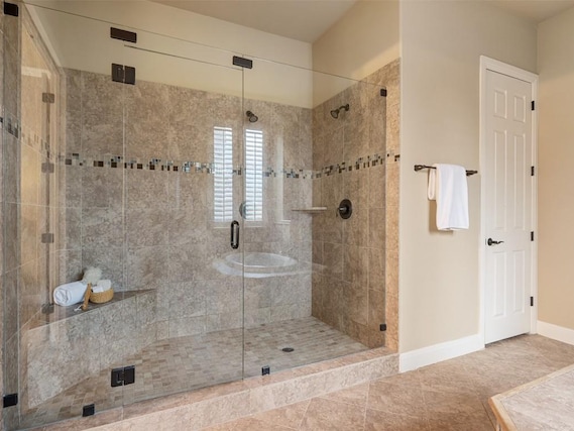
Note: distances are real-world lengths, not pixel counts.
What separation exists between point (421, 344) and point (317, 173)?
65.3 inches

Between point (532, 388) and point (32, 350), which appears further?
point (32, 350)

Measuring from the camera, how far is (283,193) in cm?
289

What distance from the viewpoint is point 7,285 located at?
1453mm

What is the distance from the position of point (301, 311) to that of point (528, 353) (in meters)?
1.88

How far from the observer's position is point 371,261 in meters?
2.55

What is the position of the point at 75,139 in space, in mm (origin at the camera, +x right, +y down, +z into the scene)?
(-1535, -547, 2189)

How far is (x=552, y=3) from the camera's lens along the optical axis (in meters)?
2.75

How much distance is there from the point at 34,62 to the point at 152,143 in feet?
3.00

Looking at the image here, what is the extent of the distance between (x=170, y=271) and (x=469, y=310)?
252cm

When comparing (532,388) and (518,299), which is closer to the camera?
(532,388)

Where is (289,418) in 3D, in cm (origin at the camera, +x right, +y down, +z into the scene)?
(1, 115, 176)

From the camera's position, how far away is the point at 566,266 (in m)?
2.88

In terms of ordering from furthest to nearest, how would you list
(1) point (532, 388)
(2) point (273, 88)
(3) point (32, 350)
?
(2) point (273, 88) > (3) point (32, 350) > (1) point (532, 388)

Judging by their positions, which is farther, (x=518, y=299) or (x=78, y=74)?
(x=518, y=299)

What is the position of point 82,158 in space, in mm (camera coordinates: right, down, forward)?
(-1509, -415, 2228)

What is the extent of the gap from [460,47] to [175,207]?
2708 mm

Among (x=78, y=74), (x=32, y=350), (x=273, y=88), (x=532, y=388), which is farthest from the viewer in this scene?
(x=273, y=88)

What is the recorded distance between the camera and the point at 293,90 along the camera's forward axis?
288 centimetres

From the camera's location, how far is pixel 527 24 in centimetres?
300

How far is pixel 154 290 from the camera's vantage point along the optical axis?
254 centimetres

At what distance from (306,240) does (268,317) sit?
30.8 inches

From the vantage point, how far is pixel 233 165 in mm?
2692
